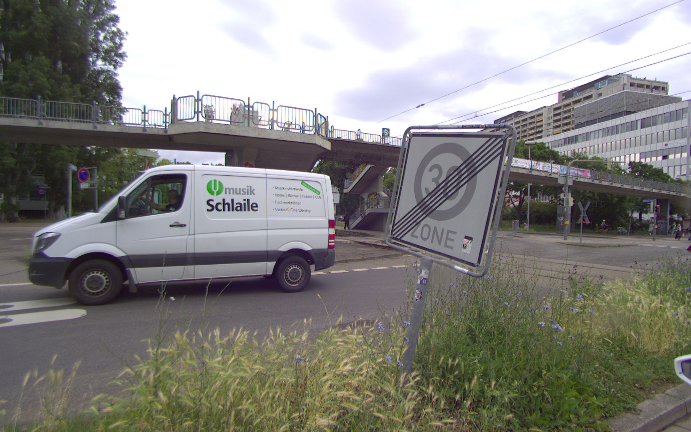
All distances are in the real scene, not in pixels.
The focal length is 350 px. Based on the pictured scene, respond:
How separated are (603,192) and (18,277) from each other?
59.1 meters

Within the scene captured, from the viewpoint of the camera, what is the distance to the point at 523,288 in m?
7.33

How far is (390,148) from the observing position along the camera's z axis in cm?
2502

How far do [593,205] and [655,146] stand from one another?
4289cm

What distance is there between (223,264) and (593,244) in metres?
19.3

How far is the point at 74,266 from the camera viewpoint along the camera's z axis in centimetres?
544

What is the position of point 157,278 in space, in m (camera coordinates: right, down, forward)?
(-3.20, 0.97, 5.94)

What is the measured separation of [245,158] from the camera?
15.1 metres

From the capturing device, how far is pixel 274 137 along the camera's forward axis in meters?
12.9

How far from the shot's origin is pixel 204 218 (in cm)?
627

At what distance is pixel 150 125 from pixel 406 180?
1997 cm

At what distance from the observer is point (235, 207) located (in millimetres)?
6422

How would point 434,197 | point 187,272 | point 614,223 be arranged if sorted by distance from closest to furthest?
point 434,197 < point 187,272 < point 614,223

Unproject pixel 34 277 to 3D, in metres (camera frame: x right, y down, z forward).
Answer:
(-4.65, 0.83, 5.26)

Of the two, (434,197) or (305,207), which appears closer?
(434,197)

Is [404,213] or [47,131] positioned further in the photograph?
[47,131]

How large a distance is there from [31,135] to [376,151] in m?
19.4

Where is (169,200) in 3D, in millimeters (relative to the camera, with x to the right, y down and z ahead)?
(-3124, -307, 6206)

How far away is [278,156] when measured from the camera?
15.7 metres

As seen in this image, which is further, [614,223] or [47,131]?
[614,223]

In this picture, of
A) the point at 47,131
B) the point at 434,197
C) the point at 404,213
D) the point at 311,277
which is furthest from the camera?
the point at 47,131

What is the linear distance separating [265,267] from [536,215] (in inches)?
2843

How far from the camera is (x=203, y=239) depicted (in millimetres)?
6253
